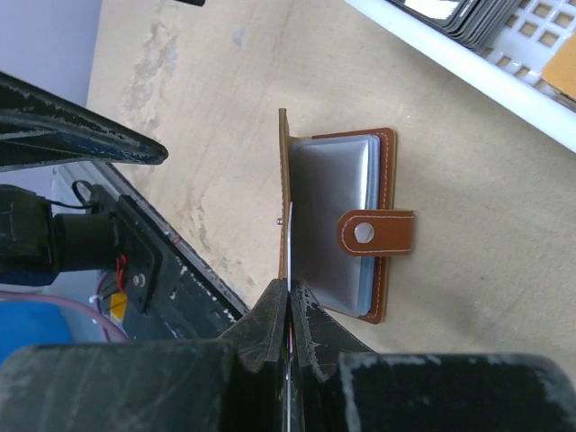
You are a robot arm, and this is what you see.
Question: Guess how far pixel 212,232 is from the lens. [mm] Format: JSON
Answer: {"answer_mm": 327}

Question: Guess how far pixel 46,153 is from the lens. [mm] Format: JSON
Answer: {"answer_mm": 143}

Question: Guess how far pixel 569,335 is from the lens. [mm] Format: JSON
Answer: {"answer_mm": 147}

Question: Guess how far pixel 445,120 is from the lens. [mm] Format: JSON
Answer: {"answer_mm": 185}

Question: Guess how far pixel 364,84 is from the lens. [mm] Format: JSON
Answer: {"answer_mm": 218}

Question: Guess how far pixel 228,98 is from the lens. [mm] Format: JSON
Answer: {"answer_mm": 313}

